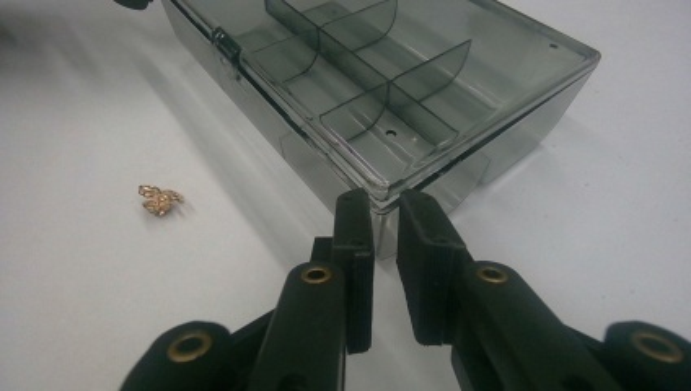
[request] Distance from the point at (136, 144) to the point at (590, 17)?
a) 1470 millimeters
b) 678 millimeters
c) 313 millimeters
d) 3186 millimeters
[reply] c)
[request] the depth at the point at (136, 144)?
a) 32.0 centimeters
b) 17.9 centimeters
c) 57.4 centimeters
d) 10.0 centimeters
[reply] b)
